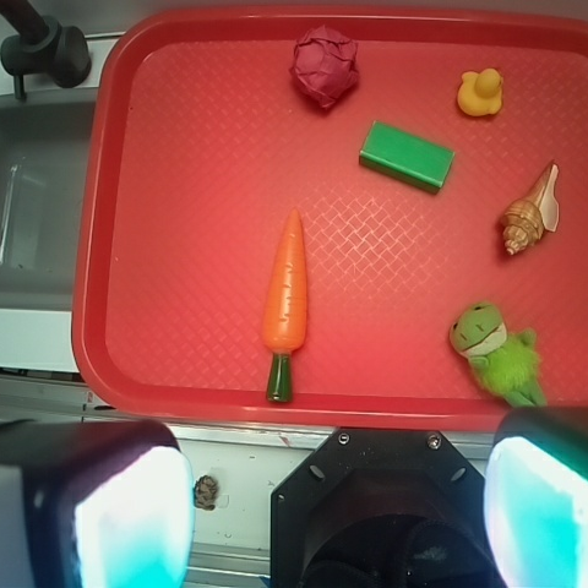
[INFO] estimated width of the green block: 32 millimeters.
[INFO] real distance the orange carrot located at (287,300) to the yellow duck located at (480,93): 201 millimeters.
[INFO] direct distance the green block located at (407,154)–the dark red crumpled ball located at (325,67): 81 millimeters.
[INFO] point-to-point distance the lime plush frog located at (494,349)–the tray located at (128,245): 270 millimeters.
